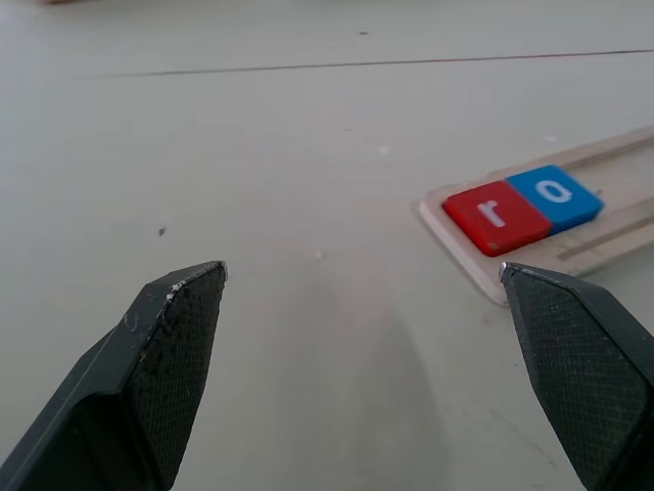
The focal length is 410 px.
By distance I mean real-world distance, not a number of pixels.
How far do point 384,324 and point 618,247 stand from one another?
11.2 cm

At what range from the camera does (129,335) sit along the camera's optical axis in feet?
0.21

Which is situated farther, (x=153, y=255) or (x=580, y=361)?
(x=153, y=255)

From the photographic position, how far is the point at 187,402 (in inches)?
3.00

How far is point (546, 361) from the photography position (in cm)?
8.2

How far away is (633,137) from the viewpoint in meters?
0.22

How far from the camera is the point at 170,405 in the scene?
0.07 metres

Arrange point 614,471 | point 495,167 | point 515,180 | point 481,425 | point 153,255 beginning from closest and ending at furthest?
1. point 614,471
2. point 481,425
3. point 153,255
4. point 515,180
5. point 495,167

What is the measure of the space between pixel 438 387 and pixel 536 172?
0.12m

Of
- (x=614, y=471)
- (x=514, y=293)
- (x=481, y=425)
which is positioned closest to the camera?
(x=614, y=471)

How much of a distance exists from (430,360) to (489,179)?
0.11 metres

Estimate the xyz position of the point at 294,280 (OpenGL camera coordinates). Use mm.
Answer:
(-11, -12, -149)

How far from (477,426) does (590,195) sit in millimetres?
121

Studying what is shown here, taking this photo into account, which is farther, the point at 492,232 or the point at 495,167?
the point at 495,167

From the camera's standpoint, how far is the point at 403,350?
0.438ft

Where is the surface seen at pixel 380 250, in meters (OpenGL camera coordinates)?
(0.022, -0.001, -0.164)

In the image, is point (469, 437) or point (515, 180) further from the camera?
point (515, 180)

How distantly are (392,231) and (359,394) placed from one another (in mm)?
73

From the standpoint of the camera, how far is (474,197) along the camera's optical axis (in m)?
0.17

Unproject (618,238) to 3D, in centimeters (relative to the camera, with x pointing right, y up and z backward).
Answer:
(12.7, 0.4, -17.3)

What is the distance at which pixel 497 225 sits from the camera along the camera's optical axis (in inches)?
6.45

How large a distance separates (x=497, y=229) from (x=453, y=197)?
2.3 cm

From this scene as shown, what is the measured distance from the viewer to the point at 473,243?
0.547ft
